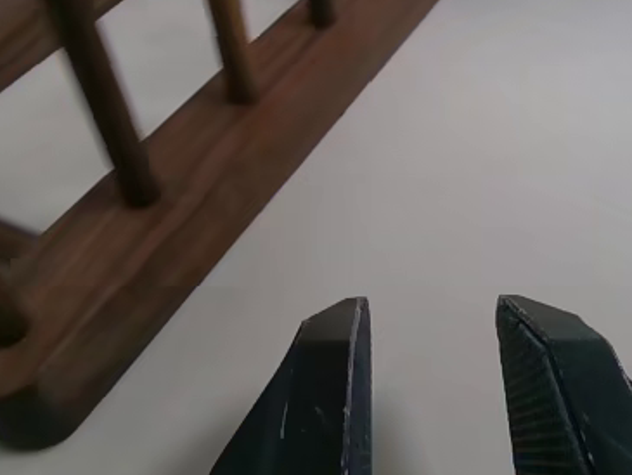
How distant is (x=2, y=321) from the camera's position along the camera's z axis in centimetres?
12.2

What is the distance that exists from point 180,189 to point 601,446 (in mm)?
106

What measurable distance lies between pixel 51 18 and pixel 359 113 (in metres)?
0.09

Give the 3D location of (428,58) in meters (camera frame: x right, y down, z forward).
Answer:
(0.034, -0.054, 0.205)

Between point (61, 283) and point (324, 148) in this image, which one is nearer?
point (61, 283)

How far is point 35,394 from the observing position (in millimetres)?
120

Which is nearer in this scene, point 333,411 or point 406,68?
point 333,411

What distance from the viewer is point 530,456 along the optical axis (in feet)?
0.26

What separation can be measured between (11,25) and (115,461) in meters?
0.14

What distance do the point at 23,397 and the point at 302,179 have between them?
84mm

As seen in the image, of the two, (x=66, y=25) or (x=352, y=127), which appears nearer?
(x=66, y=25)

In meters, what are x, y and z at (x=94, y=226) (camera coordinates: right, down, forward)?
(-0.044, -0.002, 0.141)

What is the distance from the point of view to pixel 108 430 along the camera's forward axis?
13.2 centimetres

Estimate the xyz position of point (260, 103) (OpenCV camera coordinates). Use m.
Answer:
(-0.013, -0.032, 0.166)

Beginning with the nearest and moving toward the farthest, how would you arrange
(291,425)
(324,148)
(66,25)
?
(291,425) < (66,25) < (324,148)

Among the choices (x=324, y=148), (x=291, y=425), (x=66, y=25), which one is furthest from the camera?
(x=324, y=148)

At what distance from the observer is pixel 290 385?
0.07 m

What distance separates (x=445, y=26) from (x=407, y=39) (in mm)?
13

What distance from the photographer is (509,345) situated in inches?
3.60

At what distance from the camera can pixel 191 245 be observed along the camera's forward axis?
148 mm

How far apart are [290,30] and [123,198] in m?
0.07

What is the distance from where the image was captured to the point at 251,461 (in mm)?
67

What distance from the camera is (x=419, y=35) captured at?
213 mm
